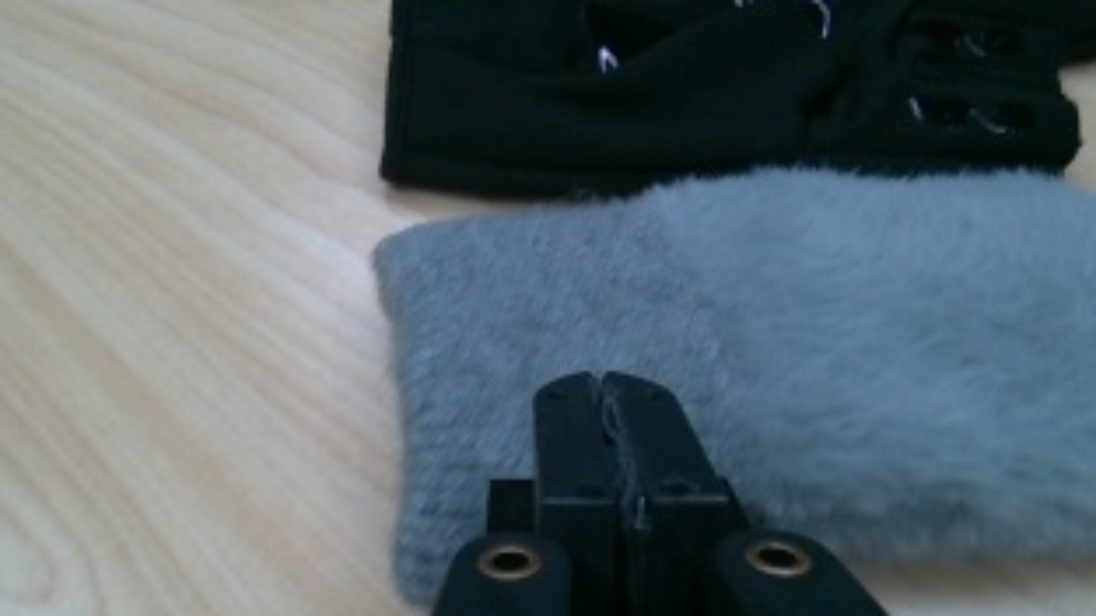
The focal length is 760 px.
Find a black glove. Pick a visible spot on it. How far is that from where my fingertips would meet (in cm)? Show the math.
Where the fingertips would meet: at (594, 439), depth ≈ 11.2 cm
Black glove: at (740, 68), depth ≈ 20.8 cm
Ahead = object depth − fingertip depth = 20.8 − 11.2 = 9.6 cm
Right of the fingertips ≈ 4.8 cm
Down from the fingertips ≈ -9.5 cm
Distance = √(ahead² + right² + down²) = √(9.6² + 4.8² + (-9.5)²) = 14.3 cm
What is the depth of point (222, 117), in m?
0.22
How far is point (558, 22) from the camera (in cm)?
20.6
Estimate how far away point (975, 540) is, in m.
0.13
